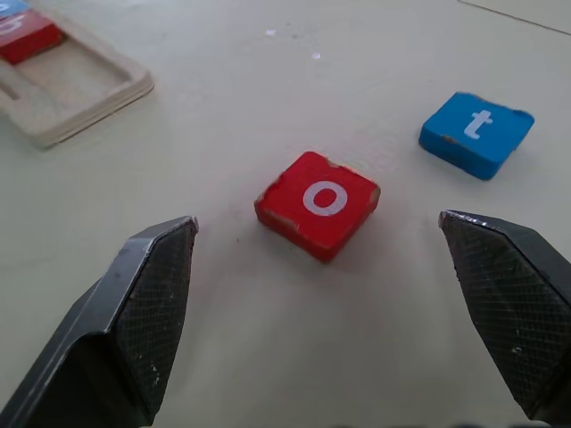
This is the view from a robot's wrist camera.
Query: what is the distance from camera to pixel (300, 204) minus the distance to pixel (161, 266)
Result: about 4.1 cm
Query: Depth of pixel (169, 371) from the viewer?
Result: about 7.3 cm
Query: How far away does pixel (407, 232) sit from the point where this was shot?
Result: about 12.0 cm
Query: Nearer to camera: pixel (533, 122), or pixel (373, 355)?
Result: pixel (373, 355)
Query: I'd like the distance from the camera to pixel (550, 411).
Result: about 6.2 cm
